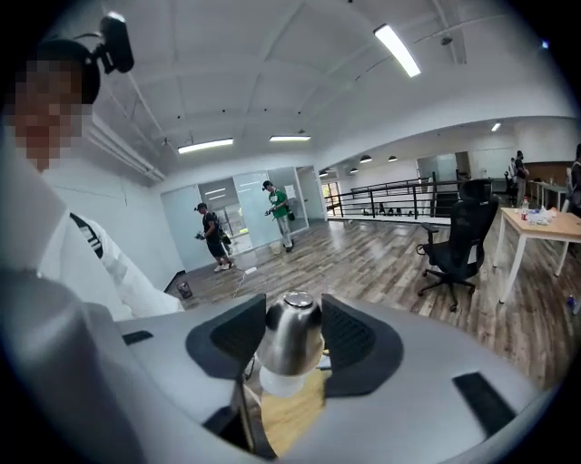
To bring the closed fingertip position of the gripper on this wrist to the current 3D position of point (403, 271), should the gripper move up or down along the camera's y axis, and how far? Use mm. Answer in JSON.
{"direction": "down", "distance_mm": 517}

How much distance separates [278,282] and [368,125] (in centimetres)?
448.7

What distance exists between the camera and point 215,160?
3.621 metres

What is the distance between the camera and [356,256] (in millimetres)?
2277

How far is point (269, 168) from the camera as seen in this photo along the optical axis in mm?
4397

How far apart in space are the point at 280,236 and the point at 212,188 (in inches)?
104.76

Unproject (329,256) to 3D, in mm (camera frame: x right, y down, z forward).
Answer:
(730, 533, 2559)

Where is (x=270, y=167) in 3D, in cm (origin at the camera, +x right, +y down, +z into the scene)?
(-72.1, -212.9, 441.9)

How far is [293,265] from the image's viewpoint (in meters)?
2.556

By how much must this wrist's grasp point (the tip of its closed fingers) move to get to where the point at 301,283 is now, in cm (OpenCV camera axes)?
(15.2, 75.2, 185.4)

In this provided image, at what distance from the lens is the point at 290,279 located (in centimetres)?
212.9

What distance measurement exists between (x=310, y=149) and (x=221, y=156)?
10.805 ft

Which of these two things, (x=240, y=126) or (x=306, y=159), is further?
(x=306, y=159)

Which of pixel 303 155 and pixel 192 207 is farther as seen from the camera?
pixel 303 155

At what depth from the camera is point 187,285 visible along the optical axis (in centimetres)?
211.1

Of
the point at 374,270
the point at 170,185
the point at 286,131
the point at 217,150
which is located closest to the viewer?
the point at 374,270

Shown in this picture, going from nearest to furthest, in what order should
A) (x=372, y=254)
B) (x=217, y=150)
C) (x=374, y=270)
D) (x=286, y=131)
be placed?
(x=374, y=270), (x=372, y=254), (x=217, y=150), (x=286, y=131)

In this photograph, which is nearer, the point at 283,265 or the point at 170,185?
the point at 283,265

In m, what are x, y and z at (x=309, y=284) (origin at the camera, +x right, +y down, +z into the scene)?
(0.246, 0.795, 1.896)

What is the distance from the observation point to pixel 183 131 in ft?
8.280

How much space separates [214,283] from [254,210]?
2.498 meters

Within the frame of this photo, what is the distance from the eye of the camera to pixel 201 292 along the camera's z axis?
222.2 centimetres

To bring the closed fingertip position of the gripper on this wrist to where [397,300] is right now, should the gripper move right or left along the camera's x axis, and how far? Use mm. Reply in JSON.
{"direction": "right", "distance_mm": 1116}

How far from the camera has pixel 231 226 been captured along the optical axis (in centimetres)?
403.8

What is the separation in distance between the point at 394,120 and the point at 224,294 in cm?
524.3

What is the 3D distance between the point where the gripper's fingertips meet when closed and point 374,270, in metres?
2.106

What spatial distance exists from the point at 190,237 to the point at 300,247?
3216 millimetres
